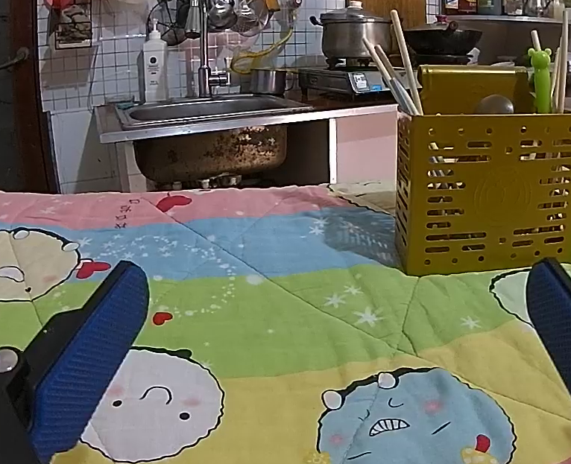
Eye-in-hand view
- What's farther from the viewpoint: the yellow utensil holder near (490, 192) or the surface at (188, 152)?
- the surface at (188, 152)
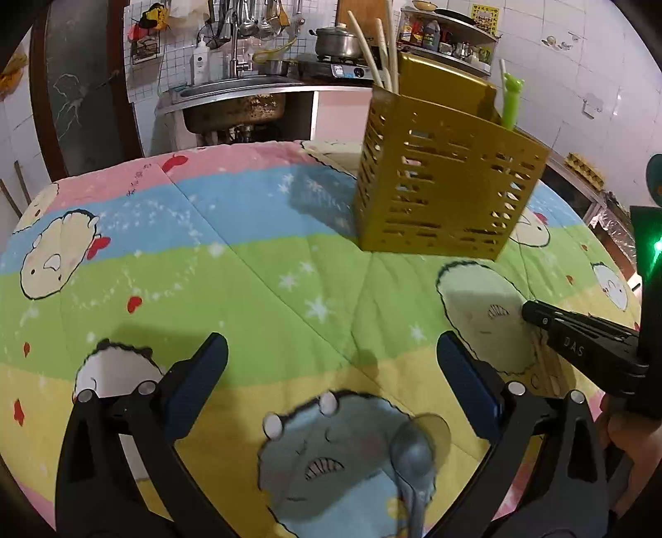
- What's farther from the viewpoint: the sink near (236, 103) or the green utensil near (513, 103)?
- the sink
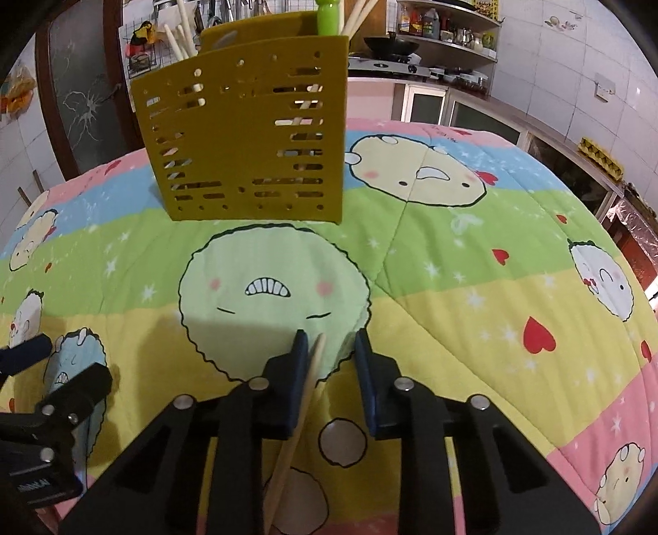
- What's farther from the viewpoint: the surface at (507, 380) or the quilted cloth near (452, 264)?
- the quilted cloth near (452, 264)
